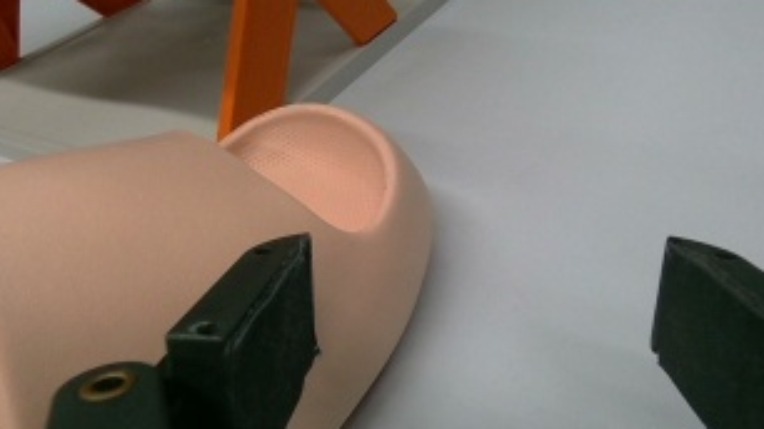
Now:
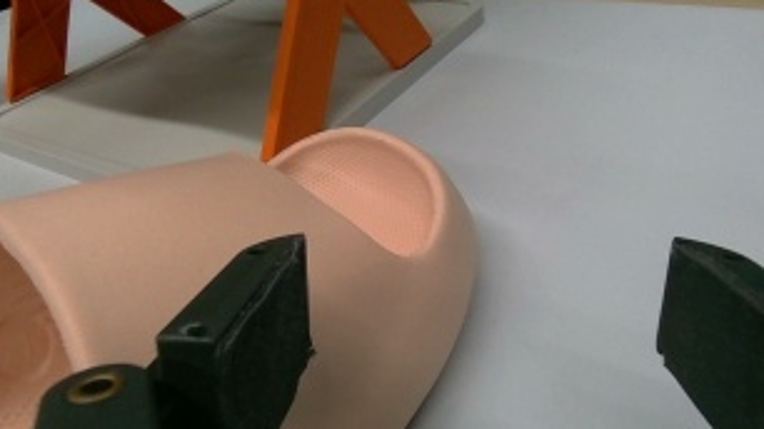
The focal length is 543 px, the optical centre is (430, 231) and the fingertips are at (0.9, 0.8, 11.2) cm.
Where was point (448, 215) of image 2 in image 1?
[400, 191]
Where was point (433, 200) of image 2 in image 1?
[385, 176]
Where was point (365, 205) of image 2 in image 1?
[320, 183]
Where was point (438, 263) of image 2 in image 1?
[388, 239]
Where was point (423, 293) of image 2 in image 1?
[372, 270]
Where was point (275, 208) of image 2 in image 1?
[213, 186]
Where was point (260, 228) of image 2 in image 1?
[196, 207]
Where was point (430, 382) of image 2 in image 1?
[384, 359]
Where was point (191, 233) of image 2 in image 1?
[117, 213]
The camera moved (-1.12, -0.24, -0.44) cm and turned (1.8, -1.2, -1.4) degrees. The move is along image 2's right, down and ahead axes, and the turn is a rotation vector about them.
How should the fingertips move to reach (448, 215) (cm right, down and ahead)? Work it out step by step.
In image 1: (400, 191)
Lens distortion: small
With the camera's turn undone = (400, 191) rotated by (-1.8, 1.2, 1.4) degrees = (412, 208)
Shift in x = 412 - 448 = -36 px
Pixels from centre = 412 - 430 = -18 px
Depth = (focal length * move right - pixels from centre * move ahead) / shift = (543 * (-1.12) - (-18) * (-0.44)) / (-36) = (-608.16 - 7.92) / (-36) = -616.08 / (-36) = 17.1 cm
Right of the camera = (x - centre x) * depth / focal length = (448 - 430) * 17.1 / 543 = 0.6 cm
Down from the camera = (y - centre y) * depth / focal length = (215 - 231) * 17.1 / 543 = -0.5 cm
Offset = (right, down, depth) - fingertips = (0.6, -0.5, 17.1) - (0.9, 0.8, 11.2) = (-0.3, -1.3, 5.9) cm
Between the fingers? no
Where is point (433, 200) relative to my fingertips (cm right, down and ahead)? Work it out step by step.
In image 1: (385, 176)
Lens distortion: small
With the camera's turn undone = (385, 176) rotated by (-1.8, 1.2, 1.4) degrees = (398, 192)
Shift in x = 398 - 433 = -35 px
Pixels from centre = 398 - 430 = -32 px
Depth = (focal length * move right - pixels from centre * move ahead) / shift = (543 * (-1.12) - (-32) * (-0.44)) / (-35) = (-608.16 - 14.08) / (-35) = -622.24 / (-35) = 17.8 cm
Right of the camera = (x - centre x) * depth / focal length = (433 - 430) * 17.8 / 543 = 0.1 cm
Down from the camera = (y - centre y) * depth / focal length = (200 - 231) * 17.8 / 543 = -1.0 cm
Offset = (right, down, depth) - fingertips = (0.1, -1.0, 17.8) - (0.9, 0.8, 11.2) = (-0.8, -1.8, 6.6) cm
Between the fingers? no
